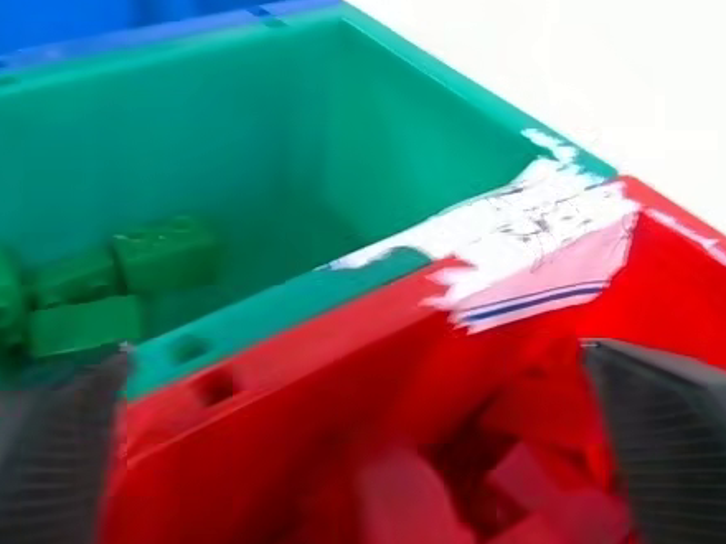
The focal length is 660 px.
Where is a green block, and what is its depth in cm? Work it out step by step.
Pixel: (170, 254)
Edges: (121, 270), (216, 244)
Span in the image = √((216 - 121)² + (270 - 244)²) = 98 px
Actual span ≈ 3.3 cm
Depth = focal length × actual span / span in the image = 660 × 3.3 / 98 = 22.2 cm
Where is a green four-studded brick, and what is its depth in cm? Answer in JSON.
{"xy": [86, 277], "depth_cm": 21.3}
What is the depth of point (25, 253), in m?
0.201
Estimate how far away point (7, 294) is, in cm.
18.6
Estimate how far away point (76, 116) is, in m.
0.188
